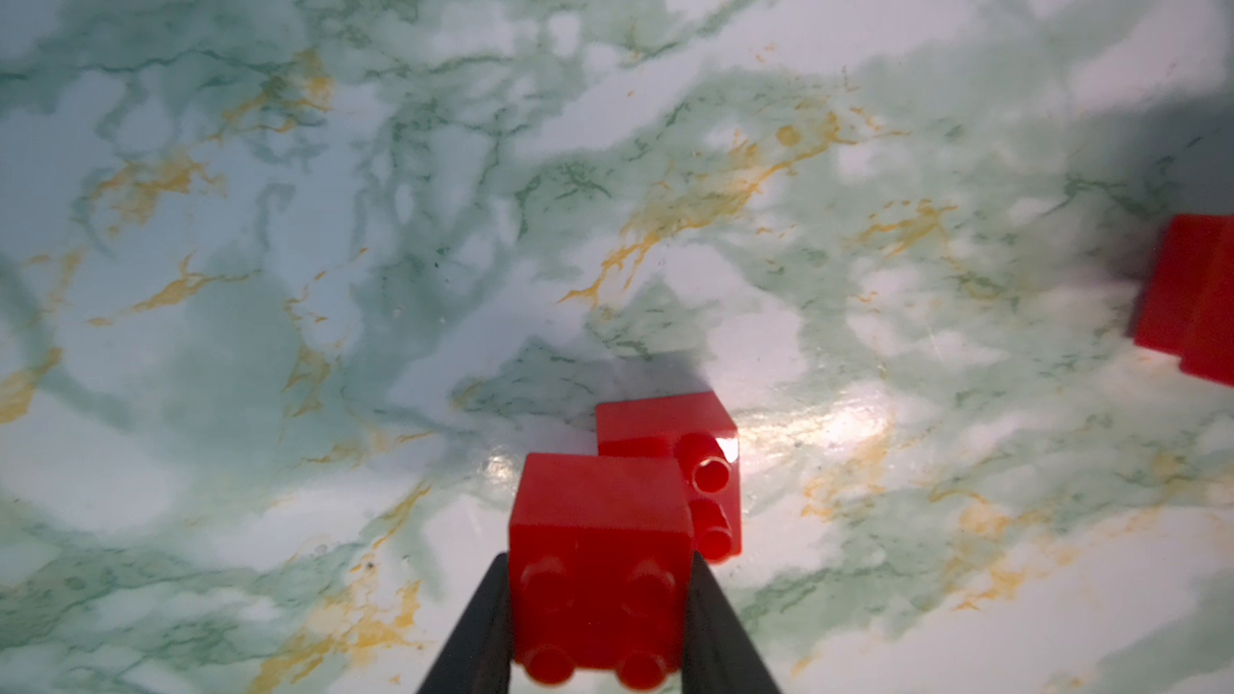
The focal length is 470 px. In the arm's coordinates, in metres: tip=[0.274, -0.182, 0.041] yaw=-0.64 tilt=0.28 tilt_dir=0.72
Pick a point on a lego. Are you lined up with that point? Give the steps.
Lego: at (600, 519)
Where the gripper would land: (588, 577)
Offset right in the image ≈ 0.002 m
Offset up in the image ≈ 0.018 m
Image right, in the arm's axes = (cos(yaw), sin(yaw)) = (cos(-0.64), sin(-0.64)) = (0.802, -0.597)
Image up, in the arm's axes = (-sin(yaw), cos(yaw)) = (0.597, 0.802)
Move = offset right * image right + offset up * image up = 0.002 * (0.802, -0.597) + 0.018 * (0.597, 0.802) = (0.012, 0.013) m
Goal = tip + move = (0.274, -0.182) + (0.012, 0.013) = (0.286, -0.169) m
Length of the move = sqrt(0.012^2 + 0.013^2) = 0.018 m
Lined up (within 0.02 m)? 0.018 < 0.02, so yes
